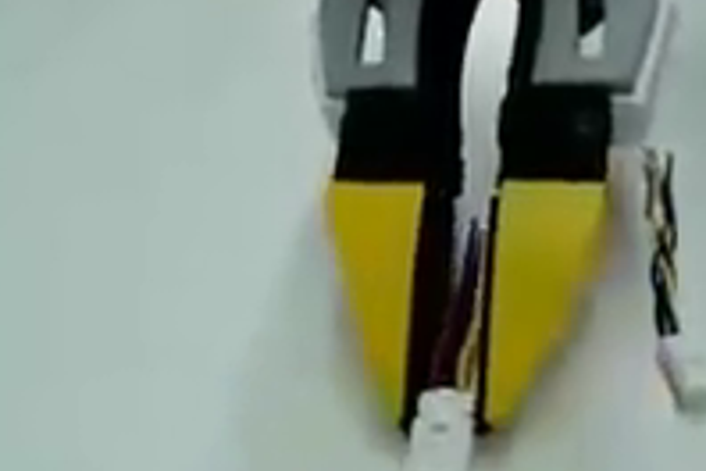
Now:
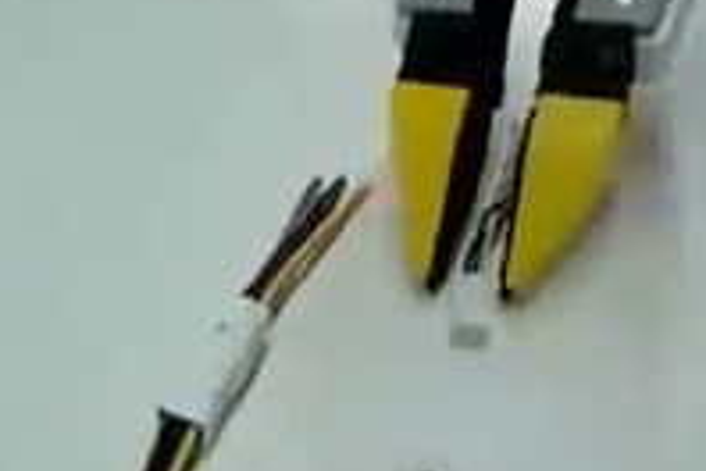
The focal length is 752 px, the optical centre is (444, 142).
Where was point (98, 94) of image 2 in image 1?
[145, 140]
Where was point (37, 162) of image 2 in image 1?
[99, 229]
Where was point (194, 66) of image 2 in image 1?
[246, 100]
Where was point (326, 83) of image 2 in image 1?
hidden
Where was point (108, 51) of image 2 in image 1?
[139, 88]
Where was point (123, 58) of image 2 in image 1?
[159, 96]
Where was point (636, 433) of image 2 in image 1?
out of view
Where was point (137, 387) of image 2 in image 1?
out of view
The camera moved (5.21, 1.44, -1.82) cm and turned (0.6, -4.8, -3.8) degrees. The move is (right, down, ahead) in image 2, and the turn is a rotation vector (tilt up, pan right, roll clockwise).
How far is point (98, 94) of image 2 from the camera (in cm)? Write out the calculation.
Match in image 1: (145, 140)
Lens distortion: too large to triangulate
Depth ≈ 26.7 cm
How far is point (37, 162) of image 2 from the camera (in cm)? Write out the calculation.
Match in image 1: (99, 229)
Lens distortion: too large to triangulate
Depth ≈ 22.5 cm
